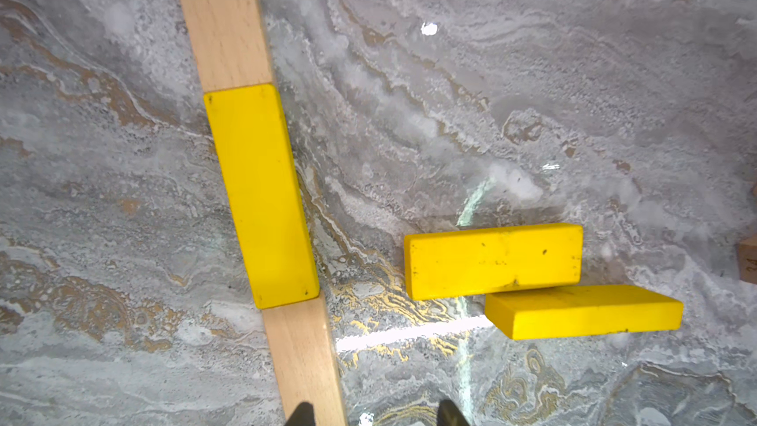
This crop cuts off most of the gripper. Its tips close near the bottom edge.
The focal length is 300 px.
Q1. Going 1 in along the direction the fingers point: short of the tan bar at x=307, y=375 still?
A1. Yes.

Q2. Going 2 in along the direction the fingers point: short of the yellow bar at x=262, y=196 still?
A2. Yes.

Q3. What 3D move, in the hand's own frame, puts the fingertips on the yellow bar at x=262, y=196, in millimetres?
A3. 51 mm to the left, 47 mm up and 65 mm forward.

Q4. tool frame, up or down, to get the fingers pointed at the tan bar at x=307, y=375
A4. Down.

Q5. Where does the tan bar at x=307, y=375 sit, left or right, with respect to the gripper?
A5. Left.

